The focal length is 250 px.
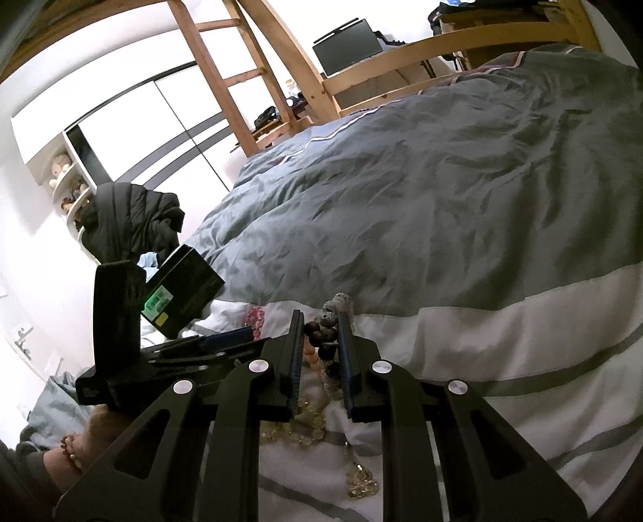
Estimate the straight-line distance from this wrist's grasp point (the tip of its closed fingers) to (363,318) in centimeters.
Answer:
5.8

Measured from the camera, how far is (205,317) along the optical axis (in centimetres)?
29.1

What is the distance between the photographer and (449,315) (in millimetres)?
132

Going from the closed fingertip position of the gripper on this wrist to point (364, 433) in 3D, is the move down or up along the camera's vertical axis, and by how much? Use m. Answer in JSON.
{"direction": "down", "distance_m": 0.067}

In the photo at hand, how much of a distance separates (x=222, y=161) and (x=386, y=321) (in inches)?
104.44

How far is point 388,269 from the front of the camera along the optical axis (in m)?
0.20

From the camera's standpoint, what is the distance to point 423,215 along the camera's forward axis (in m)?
0.21

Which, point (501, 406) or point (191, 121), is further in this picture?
point (191, 121)

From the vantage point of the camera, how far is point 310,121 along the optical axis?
95.0 centimetres

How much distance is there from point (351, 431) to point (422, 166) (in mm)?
287

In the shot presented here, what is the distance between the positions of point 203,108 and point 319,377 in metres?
2.89

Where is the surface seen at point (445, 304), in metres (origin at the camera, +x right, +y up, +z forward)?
(0.077, -0.028, 0.138)

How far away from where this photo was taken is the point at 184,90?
1.88 meters

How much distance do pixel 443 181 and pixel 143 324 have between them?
47.4 centimetres

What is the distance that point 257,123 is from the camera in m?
1.85

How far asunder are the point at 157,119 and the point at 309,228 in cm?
247.3

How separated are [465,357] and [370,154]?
332mm

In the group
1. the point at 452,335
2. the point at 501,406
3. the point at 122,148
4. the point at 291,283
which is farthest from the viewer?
the point at 122,148

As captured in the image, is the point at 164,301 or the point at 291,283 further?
the point at 164,301

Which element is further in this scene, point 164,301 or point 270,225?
point 270,225

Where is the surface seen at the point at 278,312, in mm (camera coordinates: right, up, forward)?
(-40, -49, 227)

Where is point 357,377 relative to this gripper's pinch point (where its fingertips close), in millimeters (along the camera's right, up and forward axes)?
(10, -2, -55)

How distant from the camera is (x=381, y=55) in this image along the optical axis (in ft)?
1.99

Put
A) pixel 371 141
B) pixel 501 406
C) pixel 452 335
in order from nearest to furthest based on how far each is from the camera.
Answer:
pixel 501 406
pixel 452 335
pixel 371 141

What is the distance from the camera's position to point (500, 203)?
0.490 feet

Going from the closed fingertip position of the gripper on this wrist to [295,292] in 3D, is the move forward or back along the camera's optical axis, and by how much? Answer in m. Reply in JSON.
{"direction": "forward", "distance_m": 0.101}

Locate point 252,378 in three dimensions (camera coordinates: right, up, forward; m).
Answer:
(-0.022, -0.038, 0.071)
